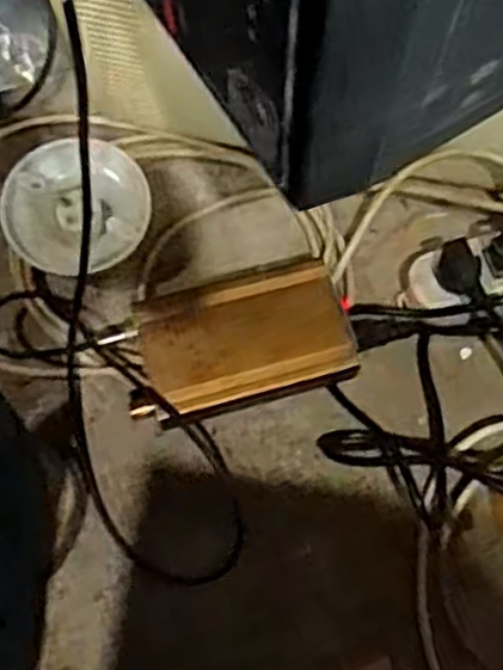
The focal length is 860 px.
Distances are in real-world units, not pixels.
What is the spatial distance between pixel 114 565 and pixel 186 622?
0.211 ft

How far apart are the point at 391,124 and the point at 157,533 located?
15.94 inches

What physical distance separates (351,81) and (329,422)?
411 mm

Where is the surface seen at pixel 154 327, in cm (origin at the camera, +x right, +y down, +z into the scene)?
(-6.7, -0.5, 59.9)

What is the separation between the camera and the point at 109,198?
2.145 ft

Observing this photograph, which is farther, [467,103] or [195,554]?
[195,554]

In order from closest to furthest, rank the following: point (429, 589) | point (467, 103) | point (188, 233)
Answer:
point (467, 103) < point (429, 589) < point (188, 233)

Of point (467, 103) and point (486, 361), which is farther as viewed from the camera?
point (486, 361)

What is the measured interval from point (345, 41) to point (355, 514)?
17.28 inches

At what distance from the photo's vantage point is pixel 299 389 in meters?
0.605

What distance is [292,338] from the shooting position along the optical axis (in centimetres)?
59.5

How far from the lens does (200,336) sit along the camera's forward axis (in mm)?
596

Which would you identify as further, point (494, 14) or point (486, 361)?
point (486, 361)

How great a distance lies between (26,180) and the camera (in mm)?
640

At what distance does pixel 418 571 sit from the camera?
0.591 meters

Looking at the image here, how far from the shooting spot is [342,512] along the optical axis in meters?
0.615

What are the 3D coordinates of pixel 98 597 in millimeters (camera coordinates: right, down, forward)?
(-105, 181, 605)

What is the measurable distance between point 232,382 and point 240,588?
5.63 inches

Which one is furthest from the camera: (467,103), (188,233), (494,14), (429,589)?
(188,233)

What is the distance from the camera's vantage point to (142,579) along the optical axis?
0.609 m

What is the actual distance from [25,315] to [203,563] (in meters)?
0.229

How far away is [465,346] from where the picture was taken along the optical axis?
0.641 meters

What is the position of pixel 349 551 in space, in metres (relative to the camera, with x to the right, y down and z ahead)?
(0.068, 0.150, 0.604)
